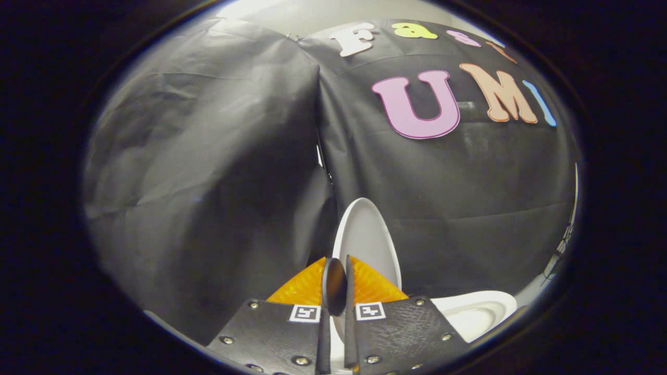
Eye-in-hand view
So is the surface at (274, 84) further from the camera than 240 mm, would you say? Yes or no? Yes
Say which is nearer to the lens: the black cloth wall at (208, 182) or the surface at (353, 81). black cloth wall at (208, 182)
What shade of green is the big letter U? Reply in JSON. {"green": false, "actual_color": "pinkish purple"}
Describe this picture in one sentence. A fisheye view shows a gripper with two fiducial markers in front of pale, plate-like items and a dark fabric backdrop decorated with colorful letters.
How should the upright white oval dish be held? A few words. Gently, by its rim.
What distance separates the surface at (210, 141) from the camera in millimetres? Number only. 281
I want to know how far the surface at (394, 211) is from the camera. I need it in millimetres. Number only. 661
